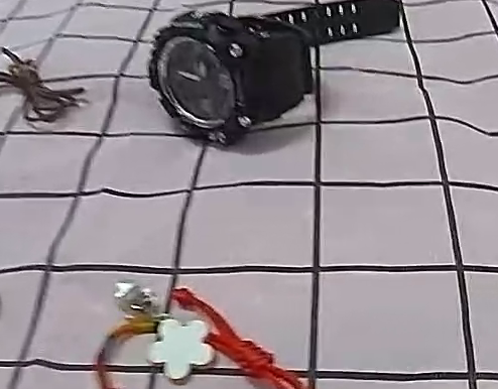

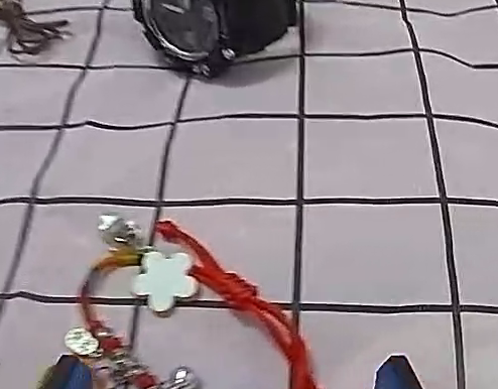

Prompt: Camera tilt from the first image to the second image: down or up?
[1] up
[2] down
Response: [2]

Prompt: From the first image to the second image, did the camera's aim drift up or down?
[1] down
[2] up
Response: [1]

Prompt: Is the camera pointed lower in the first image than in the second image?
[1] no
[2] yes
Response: [1]

